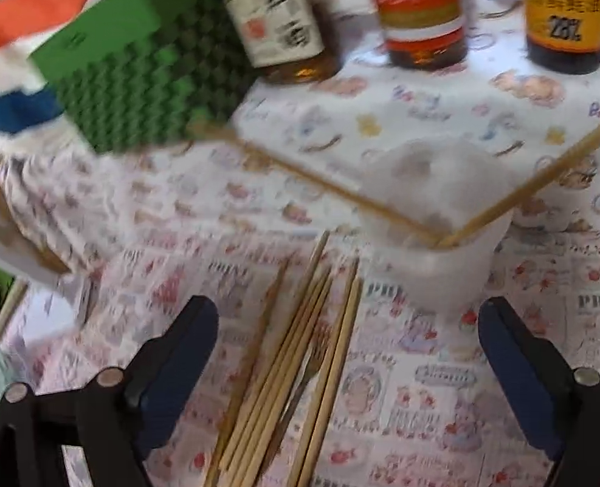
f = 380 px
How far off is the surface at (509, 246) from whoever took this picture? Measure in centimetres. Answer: 28.0
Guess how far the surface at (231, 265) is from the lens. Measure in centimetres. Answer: 38.0
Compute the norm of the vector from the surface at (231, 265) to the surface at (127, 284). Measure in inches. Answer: 5.8
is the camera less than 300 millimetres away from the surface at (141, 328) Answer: no
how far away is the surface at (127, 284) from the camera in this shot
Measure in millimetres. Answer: 420
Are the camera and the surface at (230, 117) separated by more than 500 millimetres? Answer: no
